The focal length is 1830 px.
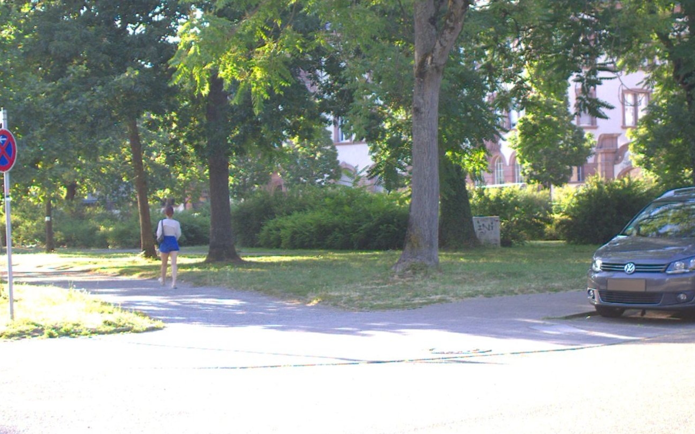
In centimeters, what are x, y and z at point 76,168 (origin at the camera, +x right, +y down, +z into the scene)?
(-464, -83, 3115)

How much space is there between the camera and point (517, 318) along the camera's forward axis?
75.8 ft

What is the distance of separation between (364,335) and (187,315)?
5.16 metres

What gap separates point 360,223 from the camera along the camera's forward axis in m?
59.2

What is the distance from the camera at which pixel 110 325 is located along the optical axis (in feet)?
79.7

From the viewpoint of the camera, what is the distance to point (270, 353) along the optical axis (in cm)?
2041

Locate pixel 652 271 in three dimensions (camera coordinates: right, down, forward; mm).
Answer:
(3805, 675, 22976)

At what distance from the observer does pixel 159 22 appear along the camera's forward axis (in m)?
43.6

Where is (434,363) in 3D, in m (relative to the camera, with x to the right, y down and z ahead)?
(0.86, 1.45, 18.19)

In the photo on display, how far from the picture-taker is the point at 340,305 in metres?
27.1

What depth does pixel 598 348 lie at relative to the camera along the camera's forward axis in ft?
65.2

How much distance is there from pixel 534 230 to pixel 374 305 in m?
30.9

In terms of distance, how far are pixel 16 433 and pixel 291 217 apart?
52.2 meters

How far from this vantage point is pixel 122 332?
24015 mm

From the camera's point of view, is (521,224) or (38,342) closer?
(38,342)

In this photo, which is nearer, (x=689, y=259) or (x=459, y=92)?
(x=689, y=259)

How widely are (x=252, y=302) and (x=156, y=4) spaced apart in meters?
14.8

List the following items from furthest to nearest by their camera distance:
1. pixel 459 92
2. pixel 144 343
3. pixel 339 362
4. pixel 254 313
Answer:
pixel 459 92, pixel 254 313, pixel 144 343, pixel 339 362

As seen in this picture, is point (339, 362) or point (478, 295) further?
point (478, 295)

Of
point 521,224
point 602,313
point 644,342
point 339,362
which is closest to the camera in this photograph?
point 339,362

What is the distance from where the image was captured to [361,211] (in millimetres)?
59545

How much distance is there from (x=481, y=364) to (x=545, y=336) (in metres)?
3.81

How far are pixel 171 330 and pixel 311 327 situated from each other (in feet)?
6.52
